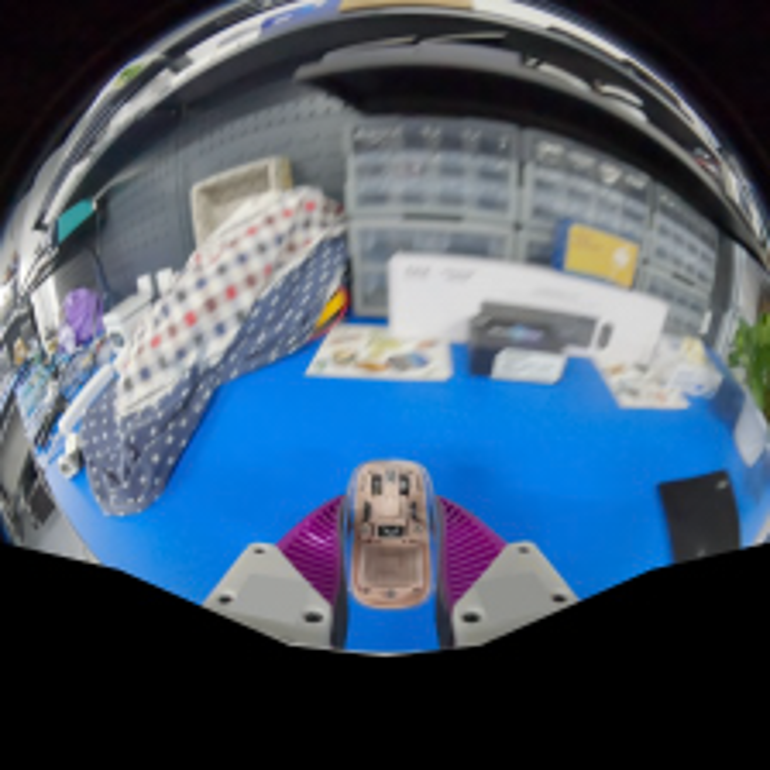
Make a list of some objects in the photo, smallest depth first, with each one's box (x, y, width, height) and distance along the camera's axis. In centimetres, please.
purple object: [278, 498, 66, 107], 9.9 cm
purple object: [440, 498, 65, 110], 10.2 cm
yellow box: [564, 223, 75, 66], 35.3 cm
checkered cloth: [117, 189, 223, 230], 36.0 cm
checkered cloth: [79, 237, 268, 279], 43.1 cm
black box: [468, 302, 130, 73], 43.2 cm
beige basket: [189, 158, 103, 90], 57.0 cm

